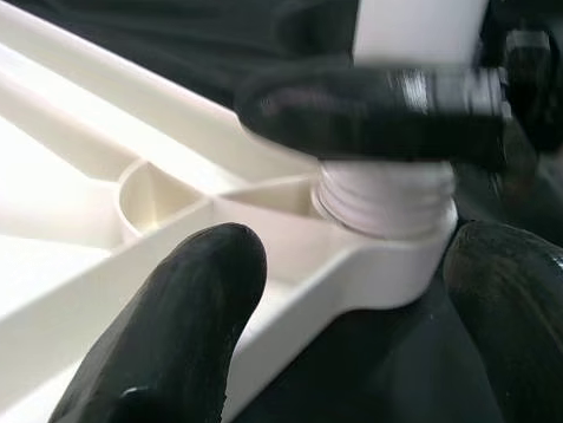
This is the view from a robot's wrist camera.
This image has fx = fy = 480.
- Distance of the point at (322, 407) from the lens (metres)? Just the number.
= 0.146
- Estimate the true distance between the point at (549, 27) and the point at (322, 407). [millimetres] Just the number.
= 127
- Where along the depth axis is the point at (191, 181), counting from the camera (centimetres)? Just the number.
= 17.5
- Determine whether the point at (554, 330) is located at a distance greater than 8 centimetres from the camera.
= Nope
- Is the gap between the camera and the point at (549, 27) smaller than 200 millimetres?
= Yep
